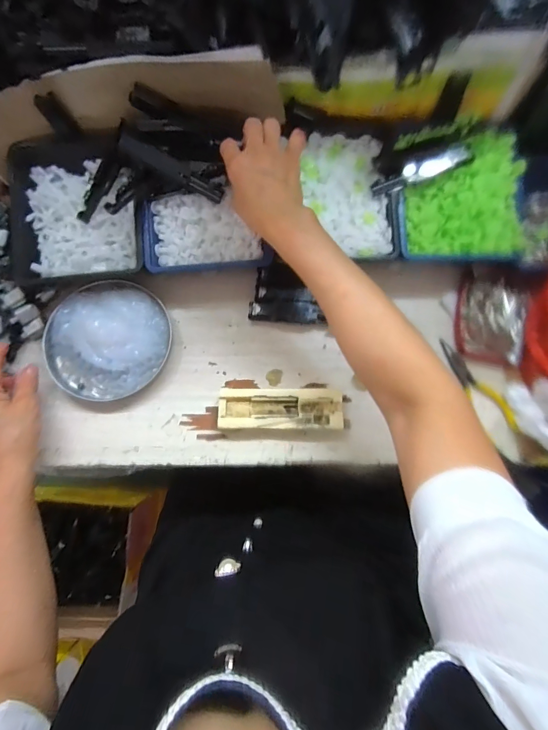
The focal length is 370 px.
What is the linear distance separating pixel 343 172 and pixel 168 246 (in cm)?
22.2

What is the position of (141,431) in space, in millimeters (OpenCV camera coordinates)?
(-152, 77, 427)

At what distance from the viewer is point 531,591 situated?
6.87 inches

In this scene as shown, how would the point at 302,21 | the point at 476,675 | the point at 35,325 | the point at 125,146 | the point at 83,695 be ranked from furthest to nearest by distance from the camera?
the point at 35,325
the point at 125,146
the point at 302,21
the point at 83,695
the point at 476,675

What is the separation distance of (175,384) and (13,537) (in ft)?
0.691

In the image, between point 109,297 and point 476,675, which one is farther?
point 109,297

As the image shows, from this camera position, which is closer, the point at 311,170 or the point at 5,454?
the point at 5,454

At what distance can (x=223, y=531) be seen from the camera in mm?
466

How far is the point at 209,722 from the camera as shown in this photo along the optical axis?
207 mm

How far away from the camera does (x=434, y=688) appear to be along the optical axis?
162 mm

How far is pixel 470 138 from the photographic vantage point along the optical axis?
424 mm

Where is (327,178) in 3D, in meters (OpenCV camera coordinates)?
(0.063, -0.218, 0.436)

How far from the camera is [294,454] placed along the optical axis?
42.4cm

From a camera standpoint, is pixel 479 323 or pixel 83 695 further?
pixel 479 323

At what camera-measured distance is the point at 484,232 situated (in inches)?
17.06

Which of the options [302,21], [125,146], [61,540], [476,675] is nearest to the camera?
[476,675]

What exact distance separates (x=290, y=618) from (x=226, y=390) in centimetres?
26.7

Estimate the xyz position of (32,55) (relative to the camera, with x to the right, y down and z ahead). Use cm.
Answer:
(-23.2, -29.7, 35.7)

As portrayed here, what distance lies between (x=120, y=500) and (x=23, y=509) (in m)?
0.387

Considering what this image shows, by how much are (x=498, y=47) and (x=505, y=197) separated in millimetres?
143

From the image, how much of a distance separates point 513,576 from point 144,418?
367 mm

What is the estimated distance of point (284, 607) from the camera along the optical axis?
42.6cm

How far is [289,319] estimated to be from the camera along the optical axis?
45.7 centimetres
